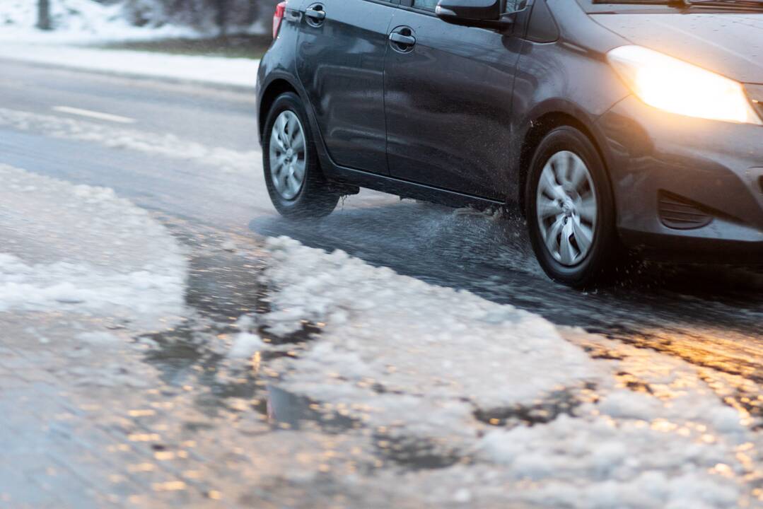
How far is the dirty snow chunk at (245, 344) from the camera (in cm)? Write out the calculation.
Opposite edges: (231, 344), (265, 344)
Actual size ≈ 11.9 cm
Size in the image = 265 - 231 = 34 px
Focal length ≈ 1370 px
Distance from the camera = focal length × actual size / size in the image = 1370 × 11.9 / 34 = 479.5 cm
